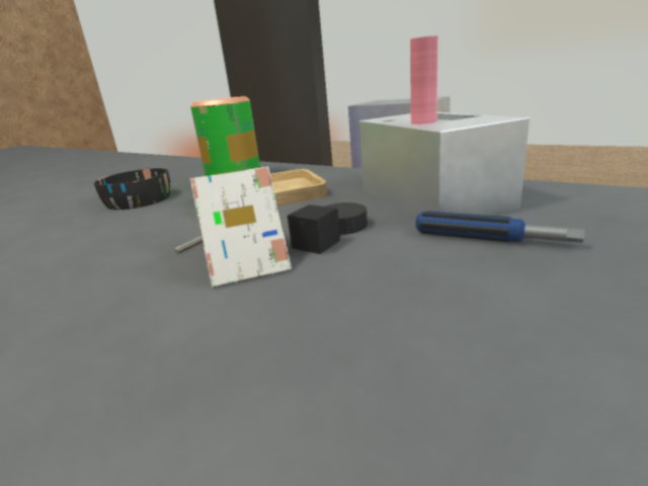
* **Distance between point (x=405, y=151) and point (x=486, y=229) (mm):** 105 mm
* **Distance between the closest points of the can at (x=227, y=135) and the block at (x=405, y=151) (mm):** 155 mm
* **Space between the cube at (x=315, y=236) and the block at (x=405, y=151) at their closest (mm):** 80 mm
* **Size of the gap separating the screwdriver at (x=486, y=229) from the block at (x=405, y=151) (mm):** 4 mm
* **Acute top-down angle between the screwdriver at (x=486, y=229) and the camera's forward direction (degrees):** 59 degrees
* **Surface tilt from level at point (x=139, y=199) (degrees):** 74 degrees
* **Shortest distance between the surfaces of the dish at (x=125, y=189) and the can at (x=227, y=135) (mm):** 43 mm
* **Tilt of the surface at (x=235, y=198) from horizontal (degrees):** 61 degrees
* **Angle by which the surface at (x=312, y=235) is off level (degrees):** 90 degrees
